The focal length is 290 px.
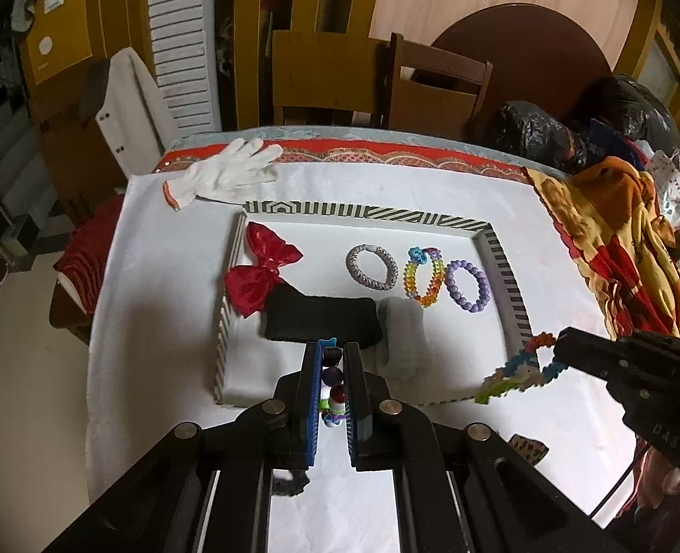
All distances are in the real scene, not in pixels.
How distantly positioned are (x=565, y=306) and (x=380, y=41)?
850 millimetres

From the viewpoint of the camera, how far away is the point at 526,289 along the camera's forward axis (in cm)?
36.0

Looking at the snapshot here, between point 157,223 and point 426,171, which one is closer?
point 157,223

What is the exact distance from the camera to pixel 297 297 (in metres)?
0.26

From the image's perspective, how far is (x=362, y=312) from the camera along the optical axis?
26.7 centimetres

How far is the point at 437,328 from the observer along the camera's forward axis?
0.30 m

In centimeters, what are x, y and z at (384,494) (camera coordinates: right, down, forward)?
(4.2, 19.9, 20.4)

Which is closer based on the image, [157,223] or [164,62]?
[157,223]

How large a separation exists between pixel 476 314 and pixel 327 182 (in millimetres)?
276

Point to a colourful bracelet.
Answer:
(519,371)

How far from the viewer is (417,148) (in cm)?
50.7

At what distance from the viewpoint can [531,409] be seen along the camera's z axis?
0.26 m

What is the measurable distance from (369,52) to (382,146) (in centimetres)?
48.1

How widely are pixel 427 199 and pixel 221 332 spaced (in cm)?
35.1

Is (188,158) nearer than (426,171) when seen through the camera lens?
Yes

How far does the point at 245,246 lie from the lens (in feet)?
1.01

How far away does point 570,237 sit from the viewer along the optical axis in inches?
17.91

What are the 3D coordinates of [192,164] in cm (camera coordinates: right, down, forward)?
(-22.7, -17.4, 37.6)
